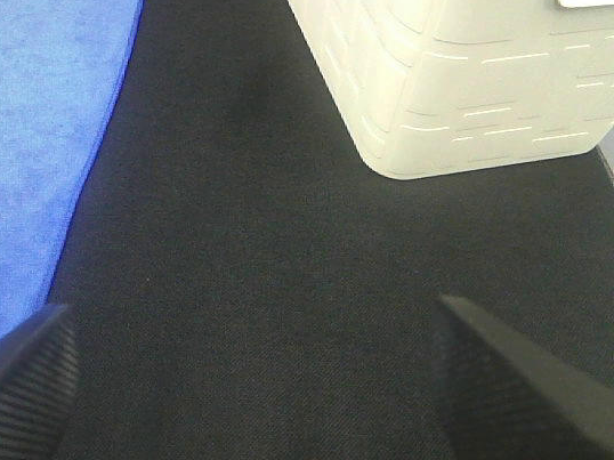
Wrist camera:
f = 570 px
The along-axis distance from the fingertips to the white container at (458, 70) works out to 27 centimetres.
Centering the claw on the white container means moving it 14 centimetres to the right and 2 centimetres up.
